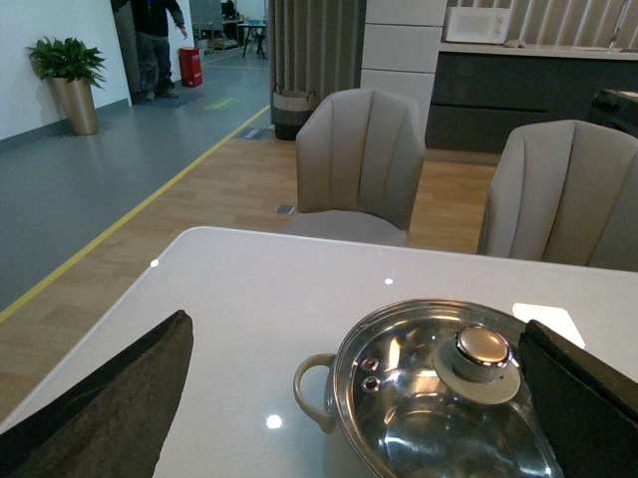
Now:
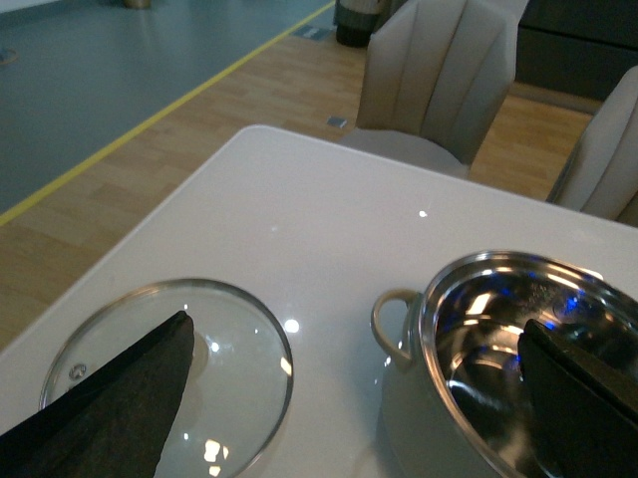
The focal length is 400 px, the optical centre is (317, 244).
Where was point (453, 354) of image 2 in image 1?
[385, 411]
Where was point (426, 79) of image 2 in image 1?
[352, 161]
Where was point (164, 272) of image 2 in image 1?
hidden
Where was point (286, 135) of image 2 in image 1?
[223, 232]
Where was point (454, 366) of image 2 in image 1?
[386, 422]
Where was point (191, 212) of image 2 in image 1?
[134, 318]
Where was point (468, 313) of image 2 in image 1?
[387, 369]
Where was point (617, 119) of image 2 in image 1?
[513, 172]
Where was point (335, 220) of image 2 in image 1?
[273, 303]
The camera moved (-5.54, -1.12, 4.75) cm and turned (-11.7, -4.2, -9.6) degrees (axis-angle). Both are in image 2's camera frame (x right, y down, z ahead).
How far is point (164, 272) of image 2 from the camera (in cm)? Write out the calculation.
Match in image 1: hidden, so can't triangulate
Depth: about 50.0 cm
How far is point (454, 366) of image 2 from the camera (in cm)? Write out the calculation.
Match in image 1: (386, 422)
Lens distortion: small
Corrected for the turn = (386, 422) rotated by (11.7, 4.2, 9.6) degrees = (388, 344)
Parallax in x = 388 - 454 = -66 px
Pixels from centre = 388 - 317 = 71 px
Depth = (focal length * move right - pixels from centre * move ahead) / parallax = (400 * (-5.54) - 71 * 4.75) / (-66) = (-2216 - 337.25) / (-66) = -2553.25 / (-66) = 38.7 cm
